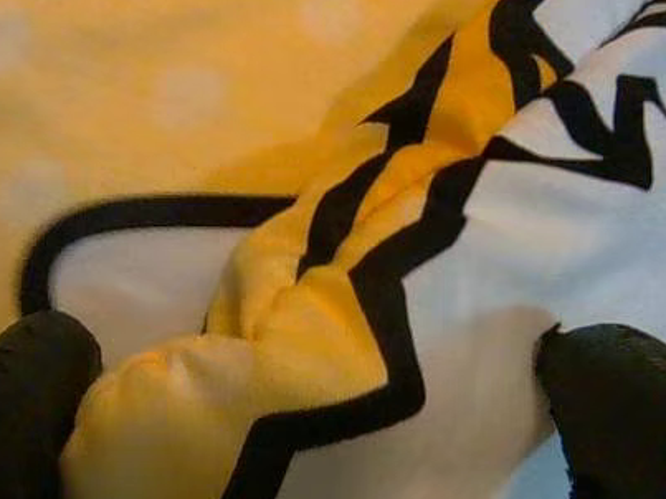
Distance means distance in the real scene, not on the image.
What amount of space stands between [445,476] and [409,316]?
24 mm

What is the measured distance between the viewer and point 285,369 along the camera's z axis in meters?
0.083

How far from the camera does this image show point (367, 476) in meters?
0.086

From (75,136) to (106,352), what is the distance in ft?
0.129

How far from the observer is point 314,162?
13.3cm

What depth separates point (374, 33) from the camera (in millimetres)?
141

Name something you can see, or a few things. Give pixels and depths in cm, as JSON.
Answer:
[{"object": "blanket", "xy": [405, 316], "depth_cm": 9.0}]

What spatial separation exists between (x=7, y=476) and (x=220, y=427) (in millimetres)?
25

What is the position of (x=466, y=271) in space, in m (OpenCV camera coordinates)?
(0.019, 0.003, 0.096)

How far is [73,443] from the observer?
0.080 m

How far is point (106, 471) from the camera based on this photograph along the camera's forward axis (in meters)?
0.078

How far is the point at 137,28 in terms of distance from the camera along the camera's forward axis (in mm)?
119

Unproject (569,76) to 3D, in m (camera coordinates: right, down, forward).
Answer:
(0.040, -0.029, 0.119)

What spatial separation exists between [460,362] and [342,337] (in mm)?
19

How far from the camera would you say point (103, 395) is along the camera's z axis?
82 mm

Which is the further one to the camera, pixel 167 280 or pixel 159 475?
pixel 167 280

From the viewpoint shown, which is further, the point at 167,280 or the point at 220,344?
the point at 167,280

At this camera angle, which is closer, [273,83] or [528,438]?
[528,438]
